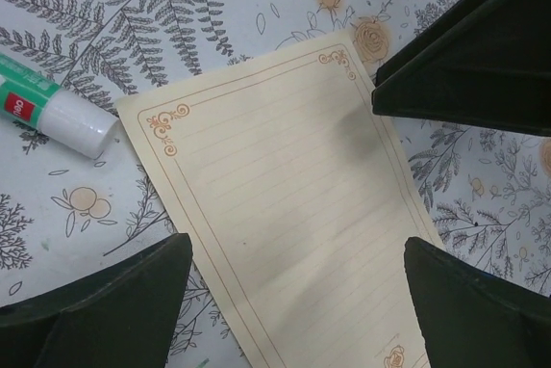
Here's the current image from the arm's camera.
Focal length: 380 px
Input: How far is the glue stick at pixel (37, 102) from my fingertips? Tell me briefly.
Output: 11 centimetres away.
